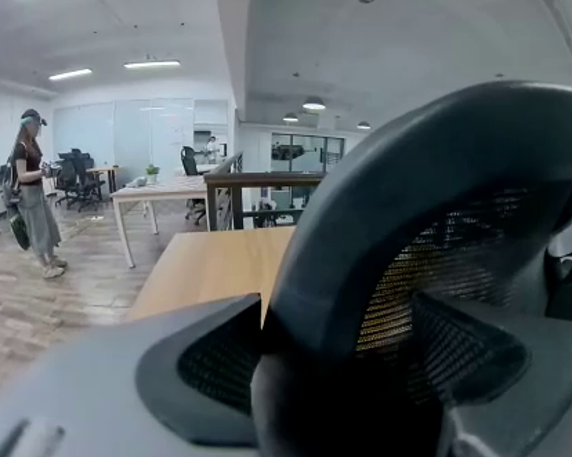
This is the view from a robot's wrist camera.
[INFO] estimated depth of the spot at pixel (386, 44): 2.68 meters
[INFO] depth reading for the spot at pixel (380, 44): 2.73 meters
[INFO] the spot at pixel (318, 257) depth (from camera): 0.10 meters
